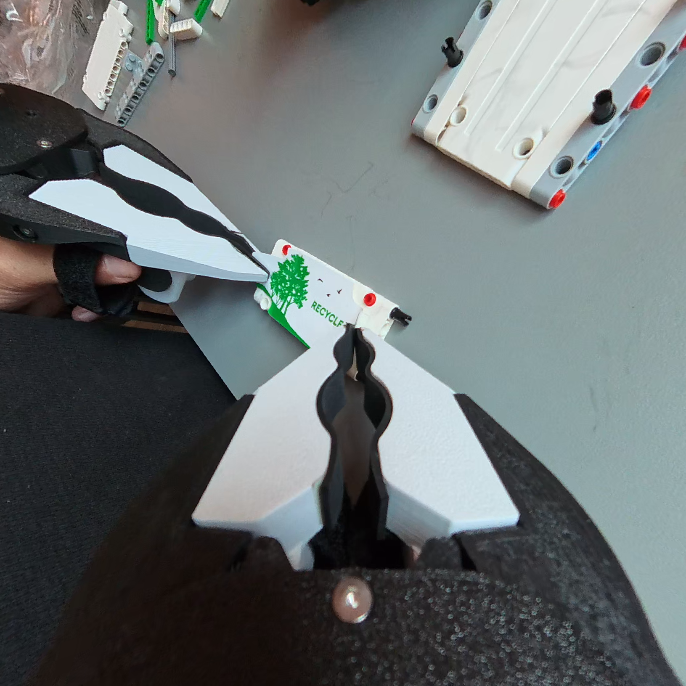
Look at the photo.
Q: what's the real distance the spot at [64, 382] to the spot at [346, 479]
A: 15.7 centimeters
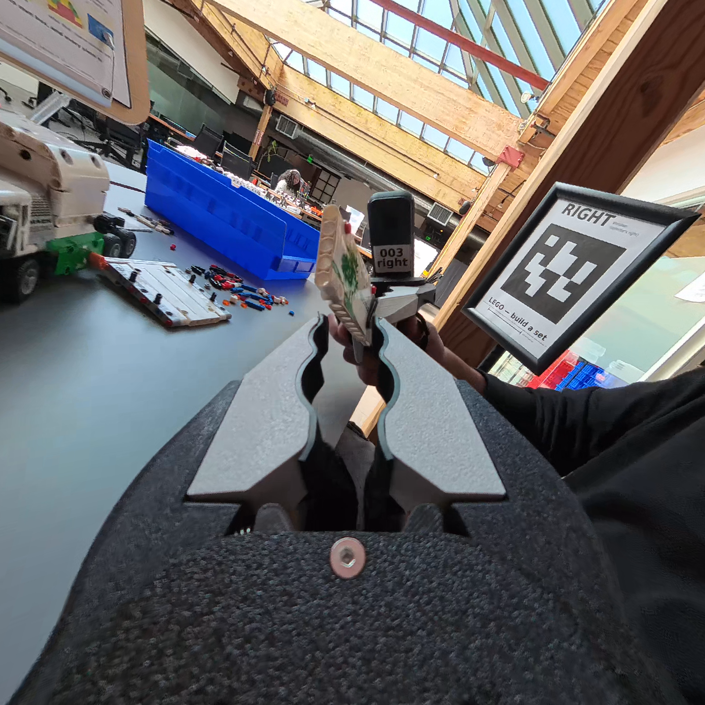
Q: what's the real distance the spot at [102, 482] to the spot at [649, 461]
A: 44.9 centimeters
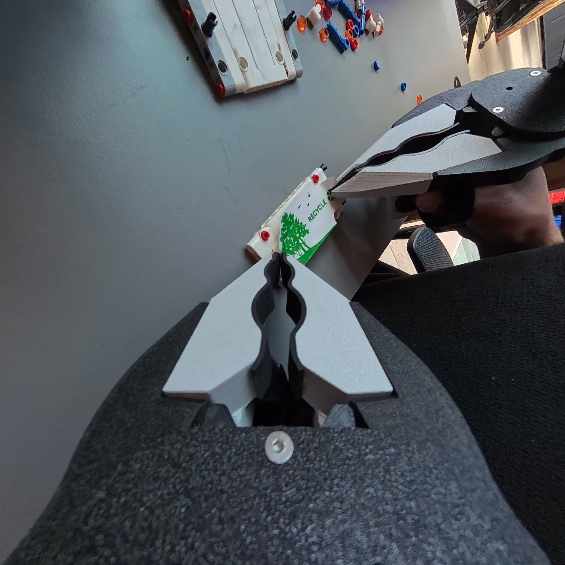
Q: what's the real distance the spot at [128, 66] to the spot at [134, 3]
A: 3.1 centimeters
